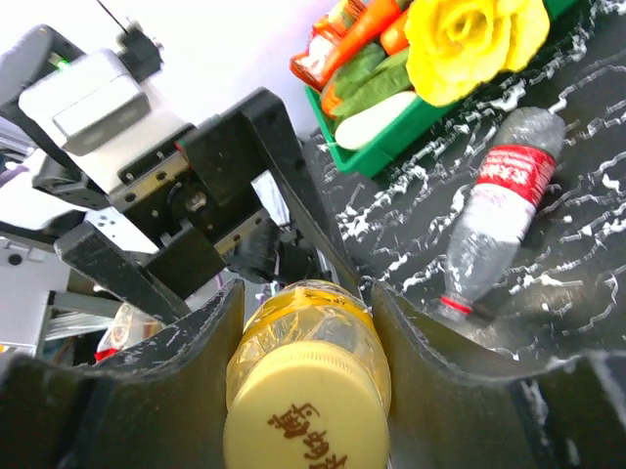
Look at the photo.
what length is the bottle @ column 518, row 166
I need it in cm. No need to be exact.
Answer: ~23 cm
How much distance separates the camera from the yellow cap @ column 307, row 410 (cm)? No need to be exact.
Answer: ~8 cm
What's the bottle @ column 518, row 166's width (cm)? No need to be exact.
Answer: ~7 cm
Estimate depth: the bottle @ column 518, row 166. I need it in cm. No need to be exact.
Answer: ~36 cm
